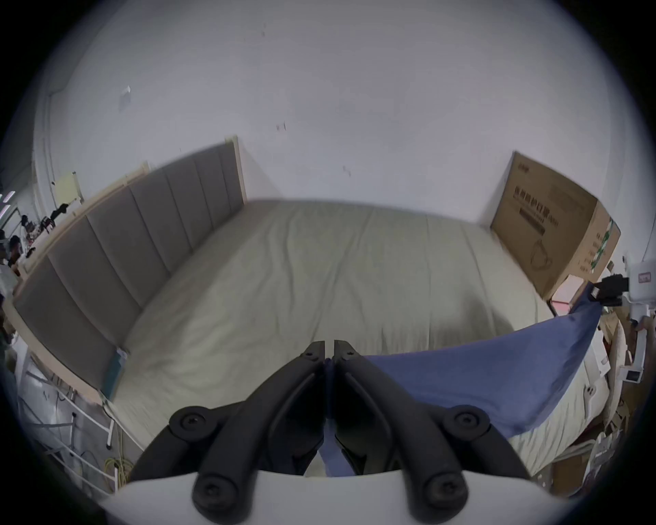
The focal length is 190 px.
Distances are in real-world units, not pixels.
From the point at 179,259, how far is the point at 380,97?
106.2 cm

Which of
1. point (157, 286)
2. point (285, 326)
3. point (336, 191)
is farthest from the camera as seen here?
point (336, 191)

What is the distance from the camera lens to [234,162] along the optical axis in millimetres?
836

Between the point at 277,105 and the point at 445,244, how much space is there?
98.9cm

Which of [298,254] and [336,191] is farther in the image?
[336,191]

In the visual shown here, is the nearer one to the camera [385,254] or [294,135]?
[385,254]

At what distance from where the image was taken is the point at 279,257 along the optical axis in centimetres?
62.5

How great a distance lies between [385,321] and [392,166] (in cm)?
74.3

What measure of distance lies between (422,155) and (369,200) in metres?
0.36

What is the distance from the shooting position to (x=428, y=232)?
2.563 ft

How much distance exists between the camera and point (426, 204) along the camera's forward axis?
0.92 m

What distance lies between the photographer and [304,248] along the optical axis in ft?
2.17

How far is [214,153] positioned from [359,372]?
0.96 metres

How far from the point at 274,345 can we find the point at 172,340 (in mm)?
282

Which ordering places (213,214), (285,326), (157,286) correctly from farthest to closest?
(213,214) > (157,286) > (285,326)

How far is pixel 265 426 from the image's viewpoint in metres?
0.04

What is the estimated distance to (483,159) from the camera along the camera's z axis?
690 mm

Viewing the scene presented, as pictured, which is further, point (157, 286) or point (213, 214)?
point (213, 214)

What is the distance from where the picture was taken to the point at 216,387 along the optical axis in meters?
0.30

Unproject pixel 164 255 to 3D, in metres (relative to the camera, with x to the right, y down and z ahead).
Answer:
(-0.564, -0.026, 0.512)

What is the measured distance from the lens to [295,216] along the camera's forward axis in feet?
2.79

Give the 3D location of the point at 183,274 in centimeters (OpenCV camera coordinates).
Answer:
(-50.5, 3.9, 55.5)

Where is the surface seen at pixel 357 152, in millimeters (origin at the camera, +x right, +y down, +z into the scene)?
(138, -524, 821)
